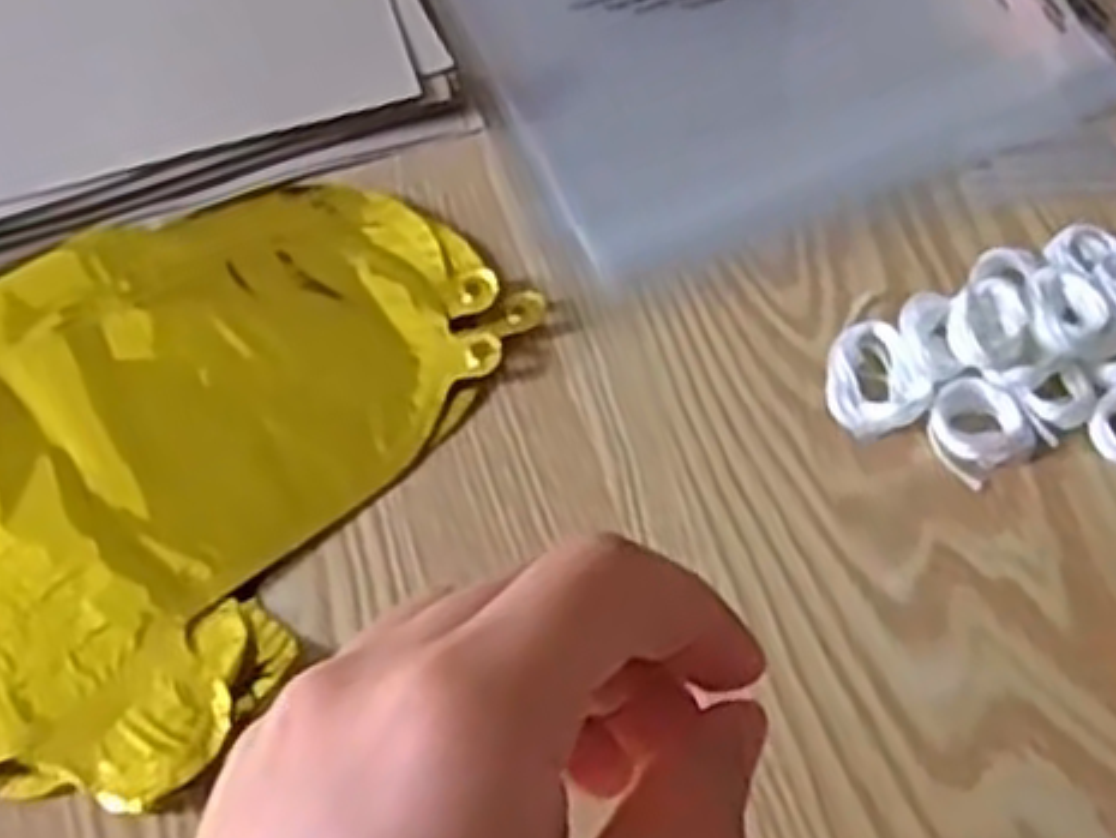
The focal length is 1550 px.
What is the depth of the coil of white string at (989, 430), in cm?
45.0
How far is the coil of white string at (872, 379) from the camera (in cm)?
46.3
